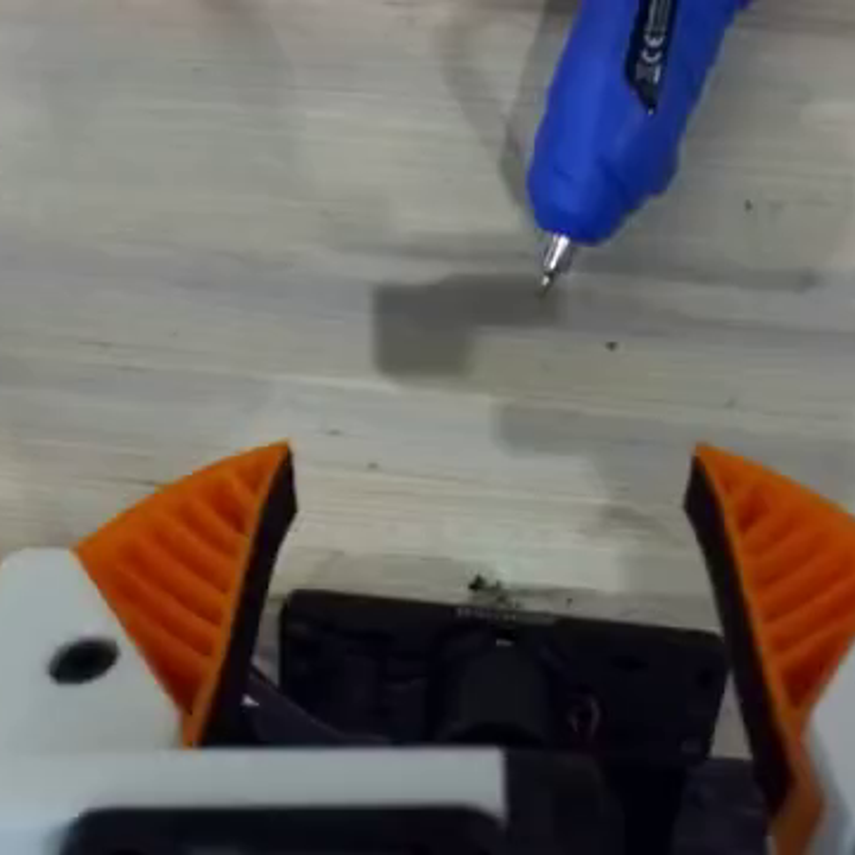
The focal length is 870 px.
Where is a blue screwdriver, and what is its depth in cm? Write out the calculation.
Location: (621, 108)
Endpoints: (545, 101), (678, 158)
Span in the image = sqrt((678 - 545)^2 + (158 - 101)^2) = 145 px
Real span: about 4.7 cm
Distance = focal length * real span / span in the image = 870 * 4.7 / 145 = 28.2 cm
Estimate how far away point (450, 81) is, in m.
0.31
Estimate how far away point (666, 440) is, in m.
0.36
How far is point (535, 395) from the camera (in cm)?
35.5
